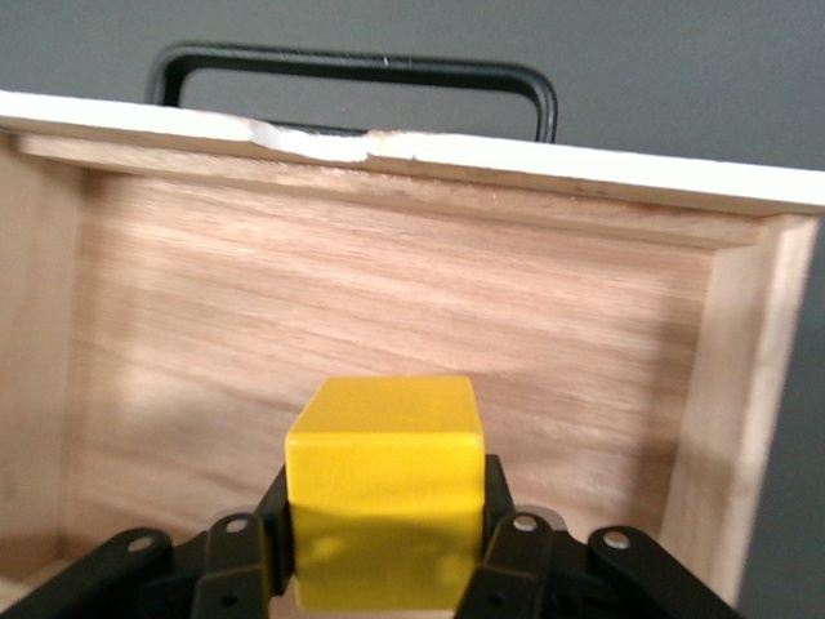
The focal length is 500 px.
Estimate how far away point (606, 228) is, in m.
0.178
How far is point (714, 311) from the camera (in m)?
0.194
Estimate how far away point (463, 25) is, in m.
0.300
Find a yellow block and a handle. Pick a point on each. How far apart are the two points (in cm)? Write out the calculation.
Yellow block: at (384, 451), depth ≈ 11.5 cm
Handle: at (182, 58), depth ≈ 19.9 cm
Gap across the image ≈ 16.0 cm
Depth gap = 19.9 - 11.5 = 8.4 cm
Total distance = √(gap across the image² + depth gap²) = √(16.0² + 8.4²) = 18.1 cm
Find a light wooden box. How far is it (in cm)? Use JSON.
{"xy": [201, 265], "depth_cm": 23.8}
